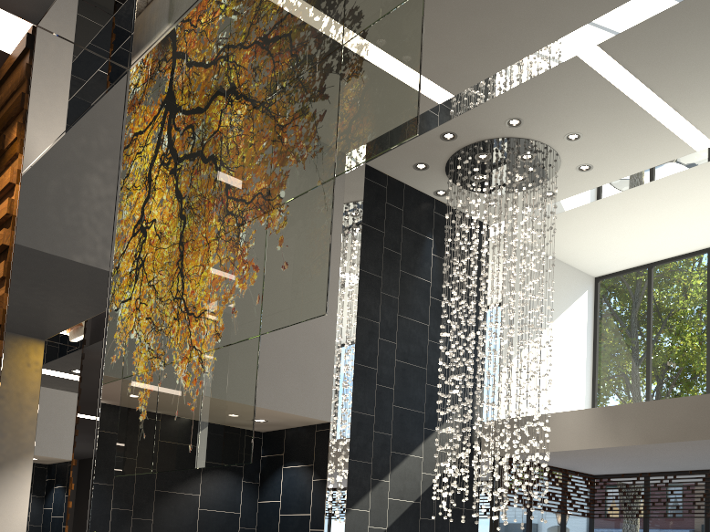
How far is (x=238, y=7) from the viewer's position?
4.38 metres

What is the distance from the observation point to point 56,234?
2437 mm

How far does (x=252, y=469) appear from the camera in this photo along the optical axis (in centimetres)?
928

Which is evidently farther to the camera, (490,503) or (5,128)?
(490,503)

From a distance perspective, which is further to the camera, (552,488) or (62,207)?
(552,488)

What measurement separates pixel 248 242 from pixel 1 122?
4.37ft

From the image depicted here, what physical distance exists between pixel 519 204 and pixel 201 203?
718 cm

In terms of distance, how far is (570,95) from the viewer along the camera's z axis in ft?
28.0

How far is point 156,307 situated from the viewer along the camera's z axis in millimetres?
4308

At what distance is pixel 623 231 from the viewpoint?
1136cm

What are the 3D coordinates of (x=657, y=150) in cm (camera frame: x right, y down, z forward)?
(329, -119, 942)

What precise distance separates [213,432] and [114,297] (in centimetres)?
154

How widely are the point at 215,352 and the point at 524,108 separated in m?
5.90

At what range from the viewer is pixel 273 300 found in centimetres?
347

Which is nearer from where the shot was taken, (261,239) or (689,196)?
(261,239)

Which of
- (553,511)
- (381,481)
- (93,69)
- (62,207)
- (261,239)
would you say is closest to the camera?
(62,207)

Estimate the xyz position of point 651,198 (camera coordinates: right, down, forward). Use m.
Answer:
(3.64, -0.77, 10.46)

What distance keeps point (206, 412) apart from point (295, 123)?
4.38 ft

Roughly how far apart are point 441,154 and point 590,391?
16.0 feet

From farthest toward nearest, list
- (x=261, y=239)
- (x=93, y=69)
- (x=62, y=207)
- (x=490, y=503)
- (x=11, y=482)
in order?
1. (x=490, y=503)
2. (x=261, y=239)
3. (x=93, y=69)
4. (x=62, y=207)
5. (x=11, y=482)

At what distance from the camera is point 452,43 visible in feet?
25.9

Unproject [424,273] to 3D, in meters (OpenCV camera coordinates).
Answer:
(0.87, 0.11, 10.24)

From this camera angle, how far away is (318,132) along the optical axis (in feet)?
11.6
